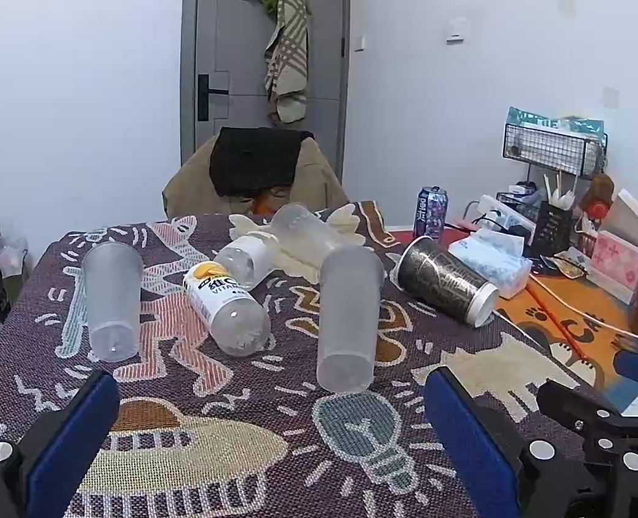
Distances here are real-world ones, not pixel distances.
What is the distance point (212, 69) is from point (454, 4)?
1.158 meters

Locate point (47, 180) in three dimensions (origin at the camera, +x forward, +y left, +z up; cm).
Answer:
(147.4, 131.1, 39.9)

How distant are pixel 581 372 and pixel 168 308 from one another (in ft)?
1.863

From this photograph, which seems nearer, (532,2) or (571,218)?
(571,218)

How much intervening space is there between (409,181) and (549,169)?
0.833 m

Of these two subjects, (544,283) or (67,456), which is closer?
(67,456)

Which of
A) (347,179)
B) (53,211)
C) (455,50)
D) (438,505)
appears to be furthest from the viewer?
(347,179)

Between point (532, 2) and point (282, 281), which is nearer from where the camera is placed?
point (282, 281)

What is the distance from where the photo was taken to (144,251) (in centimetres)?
60.3

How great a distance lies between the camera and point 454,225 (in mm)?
928

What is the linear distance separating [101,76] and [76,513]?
1825mm

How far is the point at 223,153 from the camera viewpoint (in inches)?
46.06

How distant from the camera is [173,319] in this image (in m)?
0.442

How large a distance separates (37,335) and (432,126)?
4.793ft

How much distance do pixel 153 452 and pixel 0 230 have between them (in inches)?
75.24

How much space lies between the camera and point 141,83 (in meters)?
1.522

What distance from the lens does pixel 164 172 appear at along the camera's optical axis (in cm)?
174.6

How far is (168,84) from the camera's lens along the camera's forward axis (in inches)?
62.32

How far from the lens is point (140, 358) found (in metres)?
0.367

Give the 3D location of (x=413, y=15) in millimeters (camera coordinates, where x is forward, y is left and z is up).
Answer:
(1347, -436, 1033)

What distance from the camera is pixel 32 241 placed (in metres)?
1.540

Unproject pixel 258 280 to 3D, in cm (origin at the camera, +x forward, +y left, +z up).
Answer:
(53.3, 8.6, -3.0)

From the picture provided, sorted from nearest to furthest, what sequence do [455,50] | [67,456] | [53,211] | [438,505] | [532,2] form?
[67,456] < [438,505] < [532,2] < [455,50] < [53,211]
